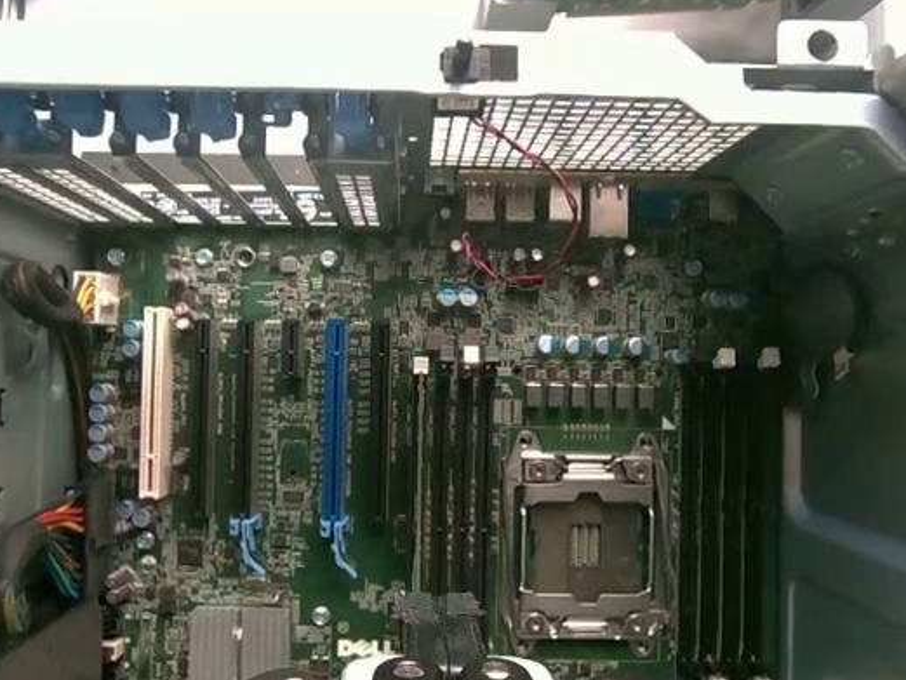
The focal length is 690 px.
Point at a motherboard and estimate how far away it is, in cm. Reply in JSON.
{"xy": [345, 423], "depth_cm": 31.7}
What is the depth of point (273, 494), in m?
0.321
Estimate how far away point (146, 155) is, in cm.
21.8
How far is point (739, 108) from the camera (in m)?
0.187
